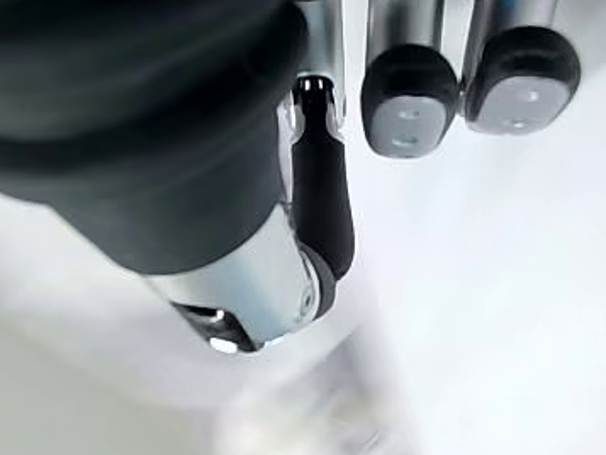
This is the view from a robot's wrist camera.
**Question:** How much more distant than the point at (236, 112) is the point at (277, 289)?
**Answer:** about 3.7 cm

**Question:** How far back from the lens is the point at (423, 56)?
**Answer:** about 10.6 cm

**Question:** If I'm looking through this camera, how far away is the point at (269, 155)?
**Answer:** about 7.2 cm

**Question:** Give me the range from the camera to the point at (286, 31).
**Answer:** about 6.2 cm

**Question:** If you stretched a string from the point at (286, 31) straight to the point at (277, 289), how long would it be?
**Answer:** about 5.1 cm

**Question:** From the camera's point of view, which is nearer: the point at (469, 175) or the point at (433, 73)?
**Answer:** the point at (433, 73)

